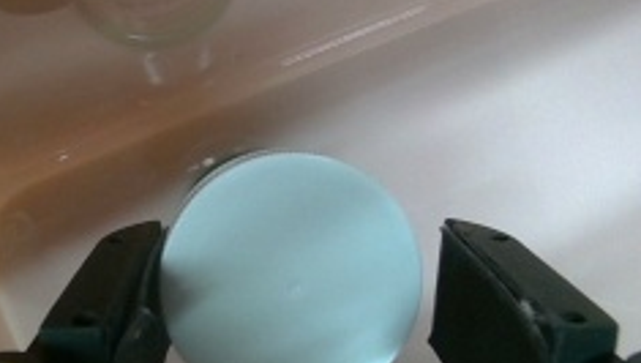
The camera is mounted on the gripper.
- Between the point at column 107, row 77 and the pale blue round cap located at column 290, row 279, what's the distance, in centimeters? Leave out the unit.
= 7
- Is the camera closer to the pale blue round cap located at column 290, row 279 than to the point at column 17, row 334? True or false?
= True
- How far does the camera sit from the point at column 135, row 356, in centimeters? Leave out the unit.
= 7
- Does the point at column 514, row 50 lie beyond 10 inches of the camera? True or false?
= False
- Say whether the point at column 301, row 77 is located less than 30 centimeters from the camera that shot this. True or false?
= True
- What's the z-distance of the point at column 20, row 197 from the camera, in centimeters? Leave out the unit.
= 13
